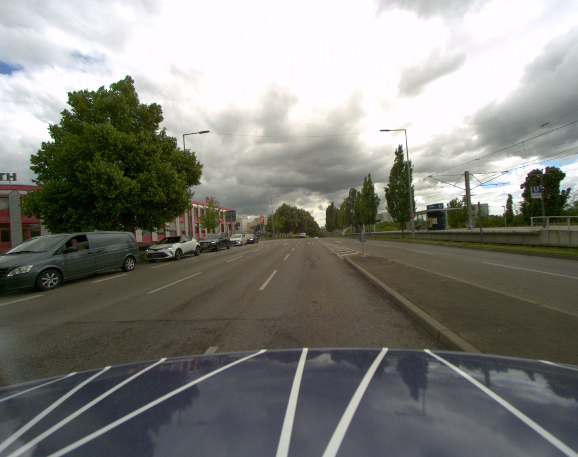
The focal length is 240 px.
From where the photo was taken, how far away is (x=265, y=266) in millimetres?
11152

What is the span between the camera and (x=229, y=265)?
11877mm

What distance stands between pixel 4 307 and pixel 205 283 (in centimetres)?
484

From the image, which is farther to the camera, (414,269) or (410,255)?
(410,255)

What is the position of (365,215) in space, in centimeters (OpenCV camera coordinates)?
(1200, -202, 3577)

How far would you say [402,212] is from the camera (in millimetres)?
24592

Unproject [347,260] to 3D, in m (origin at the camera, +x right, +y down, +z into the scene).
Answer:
(2.76, 1.49, 10.69)

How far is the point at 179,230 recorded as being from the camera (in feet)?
132

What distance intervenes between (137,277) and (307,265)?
6963 mm

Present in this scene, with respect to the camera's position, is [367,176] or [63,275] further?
[367,176]

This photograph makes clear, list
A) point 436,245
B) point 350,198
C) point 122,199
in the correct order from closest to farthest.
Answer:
point 122,199, point 436,245, point 350,198

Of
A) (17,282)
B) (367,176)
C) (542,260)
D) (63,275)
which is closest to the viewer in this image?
(17,282)

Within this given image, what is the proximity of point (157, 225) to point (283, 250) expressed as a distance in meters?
9.62

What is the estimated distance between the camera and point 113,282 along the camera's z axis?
902 cm

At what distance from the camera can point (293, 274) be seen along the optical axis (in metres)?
8.79

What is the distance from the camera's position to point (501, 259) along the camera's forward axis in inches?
392

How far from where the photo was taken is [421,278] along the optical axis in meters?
6.57

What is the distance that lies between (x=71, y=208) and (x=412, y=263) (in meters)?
18.2

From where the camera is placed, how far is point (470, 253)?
12352 mm

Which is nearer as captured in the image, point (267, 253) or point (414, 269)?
point (414, 269)

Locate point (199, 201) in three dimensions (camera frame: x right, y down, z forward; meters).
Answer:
(-17.01, -5.19, 47.27)

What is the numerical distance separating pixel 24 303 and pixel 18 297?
5.80 ft

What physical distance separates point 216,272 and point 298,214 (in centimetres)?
6809
